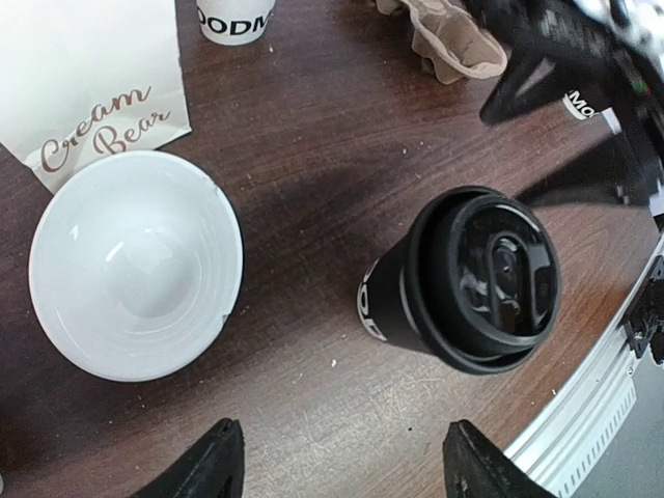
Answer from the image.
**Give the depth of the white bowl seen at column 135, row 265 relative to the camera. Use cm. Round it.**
The camera is 19cm from the white bowl seen at column 135, row 265.

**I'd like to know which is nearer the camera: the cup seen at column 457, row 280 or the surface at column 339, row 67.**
The cup seen at column 457, row 280 is nearer the lens.

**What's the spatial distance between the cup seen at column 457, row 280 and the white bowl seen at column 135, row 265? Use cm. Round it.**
It comes to 18cm.

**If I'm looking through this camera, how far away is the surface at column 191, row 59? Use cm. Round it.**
The surface at column 191, row 59 sits about 25cm away.

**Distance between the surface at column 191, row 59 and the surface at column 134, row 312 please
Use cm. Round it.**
Estimated: 21cm.

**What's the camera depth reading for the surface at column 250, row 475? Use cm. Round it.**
It's 20cm away.

